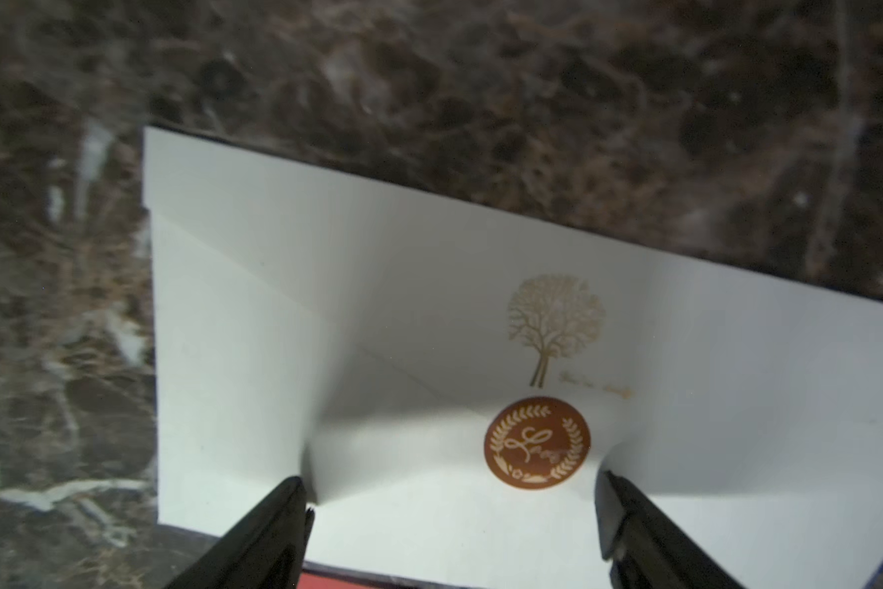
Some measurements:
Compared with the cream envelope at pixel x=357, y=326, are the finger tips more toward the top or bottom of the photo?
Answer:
Bottom.
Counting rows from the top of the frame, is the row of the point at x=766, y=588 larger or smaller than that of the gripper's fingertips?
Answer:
Larger.
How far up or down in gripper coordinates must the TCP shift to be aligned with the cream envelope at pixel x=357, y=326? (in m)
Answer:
0.042 m up.
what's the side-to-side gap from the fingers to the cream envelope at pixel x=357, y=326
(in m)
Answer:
0.025 m left.
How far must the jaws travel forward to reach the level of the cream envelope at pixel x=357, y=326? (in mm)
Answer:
13 mm.
